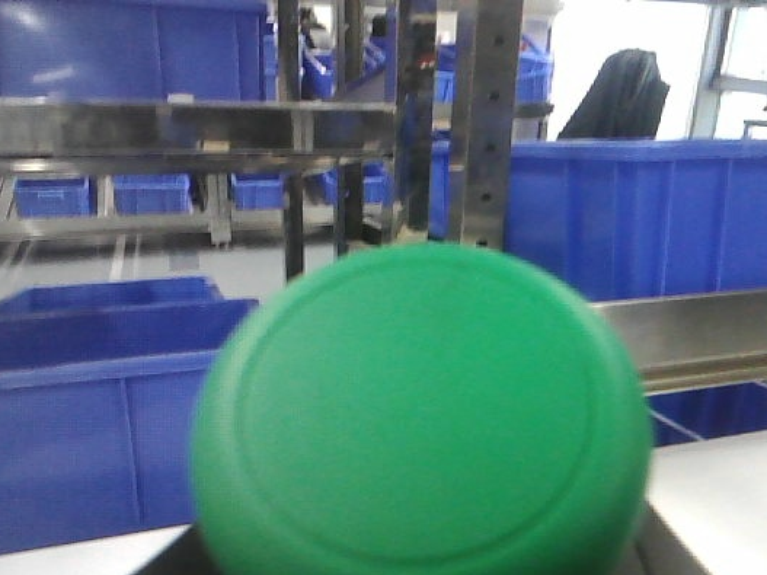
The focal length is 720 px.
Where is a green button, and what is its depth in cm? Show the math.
Pixel: (419, 451)
Opposite edges: (191, 454), (649, 454)
Size in pixels = 649 - 191 = 458 px
Real size ≈ 4.5 cm
Distance from the camera = focal length * real size / size in pixels = 720 * 4.5 / 458 = 7.1 cm
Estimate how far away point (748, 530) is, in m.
0.663
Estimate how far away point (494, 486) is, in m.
0.067
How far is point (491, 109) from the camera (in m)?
0.710
